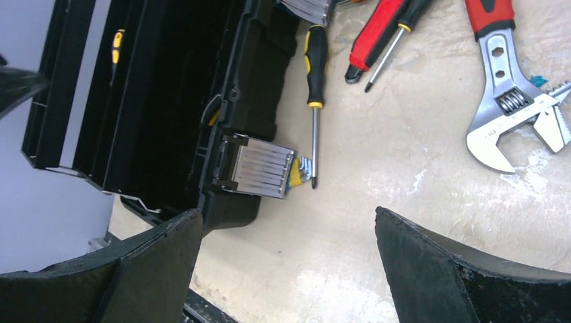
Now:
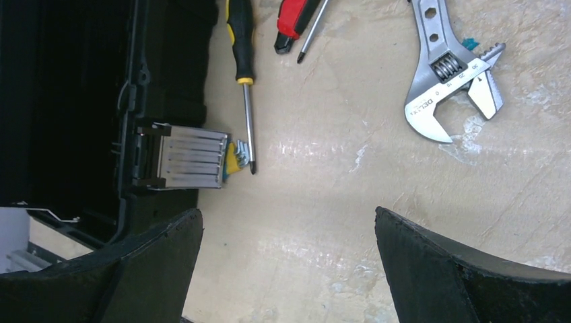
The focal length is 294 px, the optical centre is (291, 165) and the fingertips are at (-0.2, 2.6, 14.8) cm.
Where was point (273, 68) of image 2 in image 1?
[342, 95]
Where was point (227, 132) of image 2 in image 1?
[293, 149]
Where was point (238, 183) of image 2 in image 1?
[298, 196]
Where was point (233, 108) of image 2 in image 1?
[301, 128]
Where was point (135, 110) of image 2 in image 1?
[223, 121]
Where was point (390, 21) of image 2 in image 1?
[457, 58]
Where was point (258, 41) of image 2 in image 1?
[330, 71]
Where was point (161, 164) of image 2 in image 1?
[236, 169]
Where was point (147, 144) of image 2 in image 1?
[229, 150]
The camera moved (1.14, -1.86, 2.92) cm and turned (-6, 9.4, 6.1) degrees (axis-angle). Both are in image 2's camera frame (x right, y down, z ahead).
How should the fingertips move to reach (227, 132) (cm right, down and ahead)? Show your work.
Match in image 1: (293, 149)
Lens distortion: small
With the camera's turn undone = (293, 149) rotated by (6, -9.4, -6.1) degrees = (241, 120)
Shift in x = 241 - 227 = 14 px
Pixels from centre = 241 - 291 = -50 px
Depth = (focal length * move right - pixels from centre * move ahead) / shift = (294 * 1.14 - (-50) * 2.92) / 14 = (335.16 - (-146)) / 14 = 481.16 / 14 = 34.4 cm
Right of the camera = (x - centre x) * depth / focal length = (227 - 291) * 34.4 / 294 = -7.5 cm
Down from the camera = (y - centre y) * depth / focal length = (132 - 165) * 34.4 / 294 = -3.9 cm
From the fingertips = (right, down, depth) - fingertips = (-7.5, -3.9, 34.4) - (-0.2, 2.6, 14.8) = (-7.3, -6.5, 19.6) cm
Would the fingertips close on that exact spot? no
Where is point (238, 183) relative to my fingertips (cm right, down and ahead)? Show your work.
Match in image 1: (298, 196)
Lens distortion: small
With the camera's turn undone = (298, 196) rotated by (6, -9.4, -6.1) degrees = (251, 167)
Shift in y = 167 - 183 = -16 px
Pixels from centre = 167 - 165 = 2 px
Depth = (focal length * move down - pixels from centre * move ahead) / shift = (294 * (-1.86) - 2 * 2.92) / (-16) = (-546.84 - 5.84) / (-16) = -552.68 / (-16) = 34.5 cm
Right of the camera = (x - centre x) * depth / focal length = (238 - 291) * 34.5 / 294 = -6.2 cm
Down from the camera = (y - centre y) * depth / focal length = (183 - 165) * 34.5 / 294 = 2.1 cm
From the fingertips = (right, down, depth) - fingertips = (-6.2, 2.1, 34.5) - (-0.2, 2.6, 14.8) = (-6.0, -0.5, 19.7) cm
Would the fingertips close on that exact spot? no
